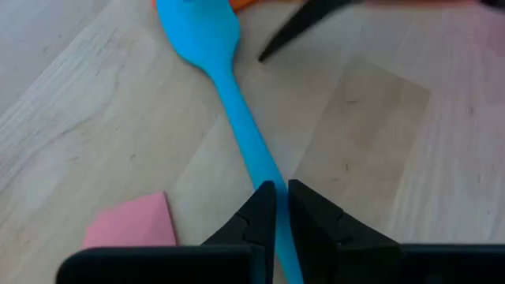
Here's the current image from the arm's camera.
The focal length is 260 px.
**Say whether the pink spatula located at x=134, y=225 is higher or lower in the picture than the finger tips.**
Lower

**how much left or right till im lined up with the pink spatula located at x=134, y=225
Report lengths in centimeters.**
Left 6.0 centimeters

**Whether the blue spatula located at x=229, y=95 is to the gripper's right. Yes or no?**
No

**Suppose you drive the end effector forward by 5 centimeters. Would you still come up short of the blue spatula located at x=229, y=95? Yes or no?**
No

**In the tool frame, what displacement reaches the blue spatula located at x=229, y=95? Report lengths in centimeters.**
Left 2.2 centimeters, up 3.6 centimeters and forward 2.5 centimeters

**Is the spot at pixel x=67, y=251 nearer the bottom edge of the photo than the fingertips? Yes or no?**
Yes

